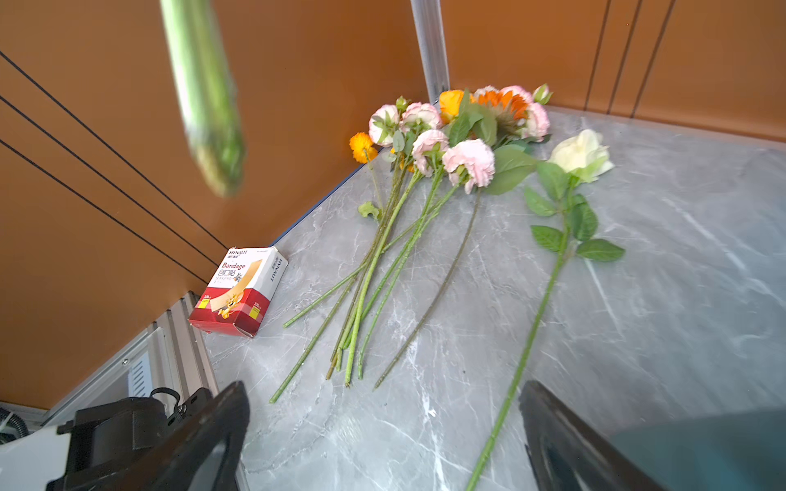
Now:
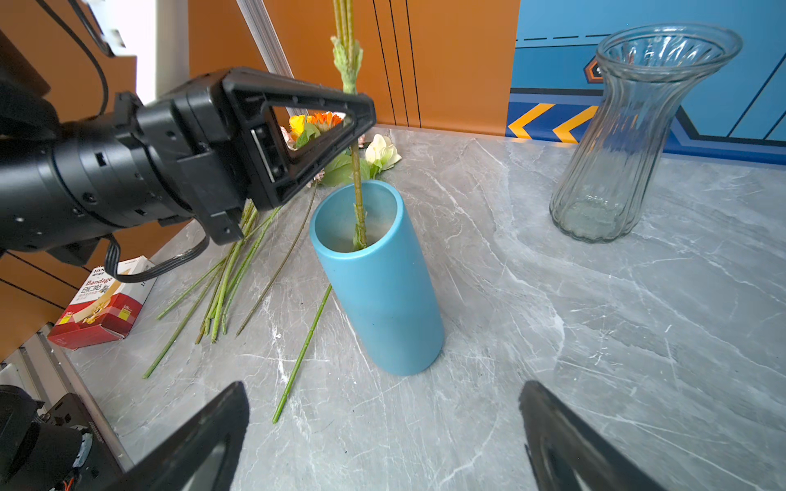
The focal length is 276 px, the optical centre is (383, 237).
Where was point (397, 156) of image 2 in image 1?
[607, 164]
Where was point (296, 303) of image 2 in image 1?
[455, 369]
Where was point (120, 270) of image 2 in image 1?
[253, 259]
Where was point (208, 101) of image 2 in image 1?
moved
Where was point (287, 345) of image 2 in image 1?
[447, 436]
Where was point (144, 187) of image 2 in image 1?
moved
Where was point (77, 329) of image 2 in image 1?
[213, 321]
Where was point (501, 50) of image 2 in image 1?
out of view
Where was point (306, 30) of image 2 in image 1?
out of view
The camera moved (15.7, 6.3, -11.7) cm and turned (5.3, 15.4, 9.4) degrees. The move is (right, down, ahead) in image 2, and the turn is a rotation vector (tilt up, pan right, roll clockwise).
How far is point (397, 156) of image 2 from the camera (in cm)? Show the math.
Same point in image 1: (607, 164)
Lens distortion: small
Without the rotation = (607, 164) rotated by (-5.3, -15.4, -9.4) degrees = (491, 175)
Shift in x = 491 - 397 = 94 px
Pixels from centre = 491 - 383 = 108 px
Depth = (focal length · move right - pixels from centre · move ahead) / shift = (276 · 15.7 - 108 · (-11.7)) / 94 = (4333.2 - (-1263.6)) / 94 = 5596.8 / 94 = 59.5 cm
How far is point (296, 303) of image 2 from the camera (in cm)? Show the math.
Same point in image 1: (455, 369)
Lens distortion: small
Without the rotation = (455, 369) rotated by (-5.3, -15.4, -9.4) degrees = (404, 387)
Shift in x = 404 - 296 = 108 px
Pixels from centre = 404 - 383 = 21 px
Depth = (focal length · move right - pixels from centre · move ahead) / shift = (276 · 15.7 - 21 · (-11.7)) / 108 = (4333.2 - (-245.7)) / 108 = 4578.9 / 108 = 42.4 cm
